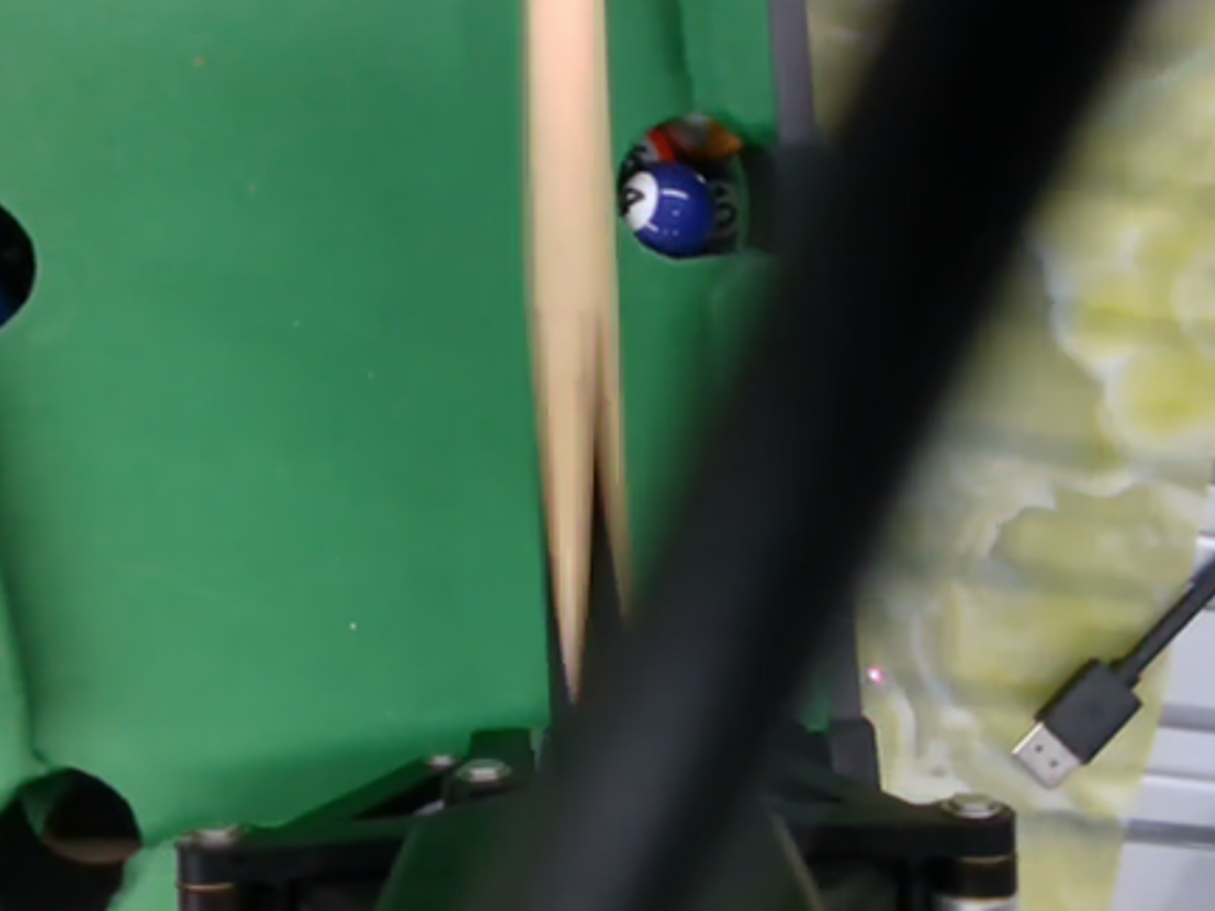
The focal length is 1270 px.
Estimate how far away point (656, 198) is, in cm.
31.5
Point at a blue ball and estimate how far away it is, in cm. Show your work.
Location: (665, 198)
Opposite edges: (667, 164), (667, 254)
Span in the image = 254 − 164 = 90 px
Actual span ≈ 2.2 cm
Distance = focal length × actual span / span in the image = 1270 × 2.2 / 90 = 31.0 cm
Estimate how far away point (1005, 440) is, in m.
0.39
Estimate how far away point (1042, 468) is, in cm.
39.1
